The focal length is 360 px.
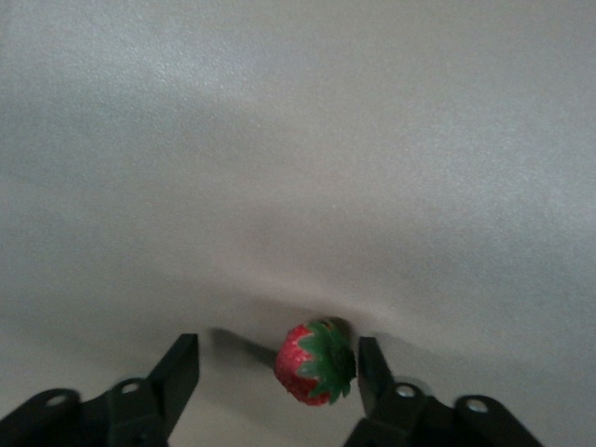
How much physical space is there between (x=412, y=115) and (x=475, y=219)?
1.86 inches

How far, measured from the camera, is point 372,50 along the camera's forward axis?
0.131m

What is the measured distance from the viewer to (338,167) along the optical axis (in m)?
0.140

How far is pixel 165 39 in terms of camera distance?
135 millimetres

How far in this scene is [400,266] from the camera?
14.5 cm

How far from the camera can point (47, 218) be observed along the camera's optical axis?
0.150 meters

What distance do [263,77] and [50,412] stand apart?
0.125 metres

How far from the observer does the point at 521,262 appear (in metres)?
0.142

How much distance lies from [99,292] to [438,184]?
0.485 feet

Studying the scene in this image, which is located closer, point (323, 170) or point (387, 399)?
point (387, 399)

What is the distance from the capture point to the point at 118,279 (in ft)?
0.503

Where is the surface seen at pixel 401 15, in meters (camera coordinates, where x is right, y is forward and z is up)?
(0.036, 0.129, 0.076)

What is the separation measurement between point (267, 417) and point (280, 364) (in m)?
0.040

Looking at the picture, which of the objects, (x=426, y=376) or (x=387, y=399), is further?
(x=426, y=376)

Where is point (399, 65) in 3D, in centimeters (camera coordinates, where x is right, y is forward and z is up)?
(3.6, 13.2, 5.9)

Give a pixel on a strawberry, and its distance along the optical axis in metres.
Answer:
(314, 363), 0.134 metres

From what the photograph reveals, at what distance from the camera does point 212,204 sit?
0.476 ft
